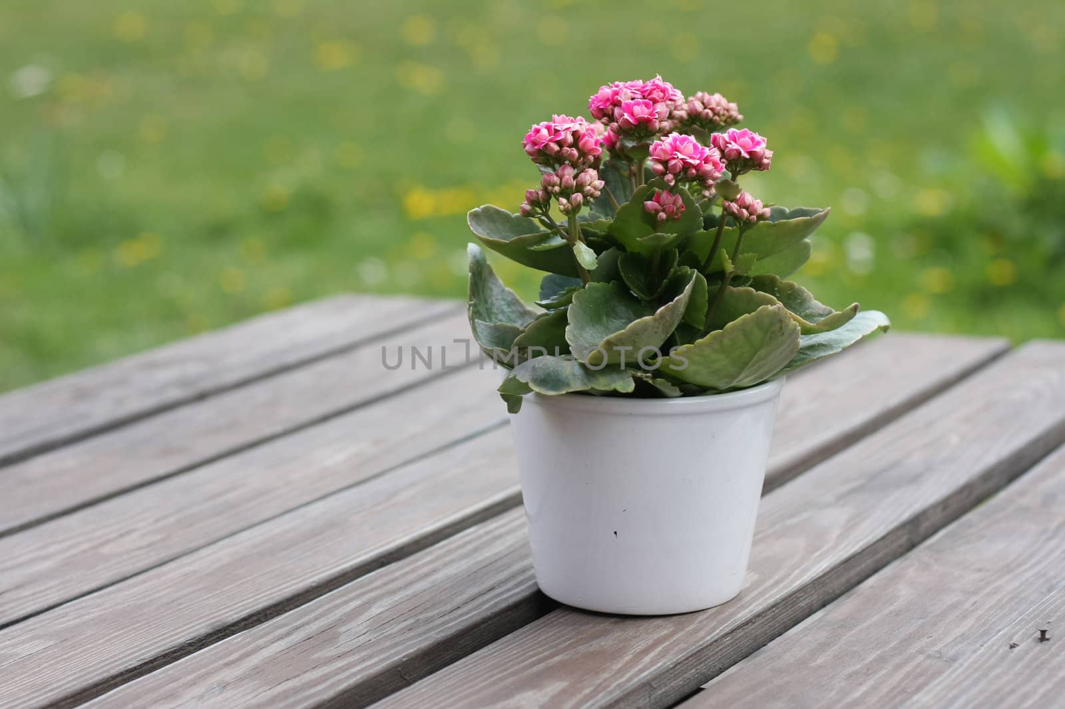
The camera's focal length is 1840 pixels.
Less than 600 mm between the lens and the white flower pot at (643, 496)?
No
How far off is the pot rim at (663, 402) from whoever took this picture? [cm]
About 88.6 cm
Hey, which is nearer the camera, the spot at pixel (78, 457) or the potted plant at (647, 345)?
The potted plant at (647, 345)
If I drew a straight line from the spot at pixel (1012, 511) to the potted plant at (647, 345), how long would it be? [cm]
About 28.8 cm
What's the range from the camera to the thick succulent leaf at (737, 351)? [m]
About 0.873 m
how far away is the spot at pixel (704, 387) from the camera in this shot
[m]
About 0.902 m
